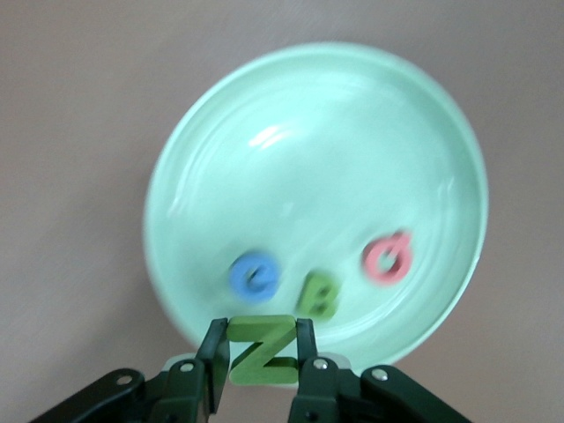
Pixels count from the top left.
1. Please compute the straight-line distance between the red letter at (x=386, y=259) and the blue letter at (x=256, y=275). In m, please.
0.087
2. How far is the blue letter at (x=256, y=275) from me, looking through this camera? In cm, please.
21.2
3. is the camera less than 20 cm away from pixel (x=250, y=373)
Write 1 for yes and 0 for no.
1
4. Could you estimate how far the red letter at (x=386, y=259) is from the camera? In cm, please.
22.6
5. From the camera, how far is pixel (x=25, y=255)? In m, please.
0.199
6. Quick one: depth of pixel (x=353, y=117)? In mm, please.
205
